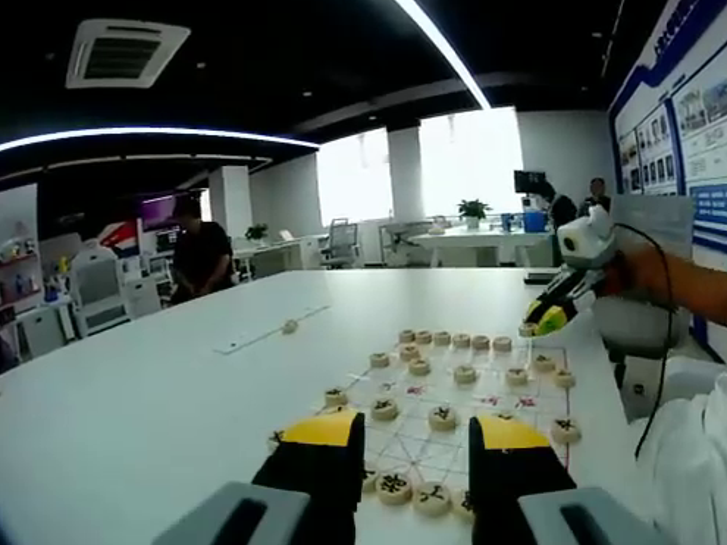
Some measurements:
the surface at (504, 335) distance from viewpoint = 44 centimeters
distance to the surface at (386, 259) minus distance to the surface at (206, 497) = 489 centimeters
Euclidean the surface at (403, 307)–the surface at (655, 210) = 125 centimeters
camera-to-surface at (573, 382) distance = 27 centimeters
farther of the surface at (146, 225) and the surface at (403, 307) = the surface at (146, 225)
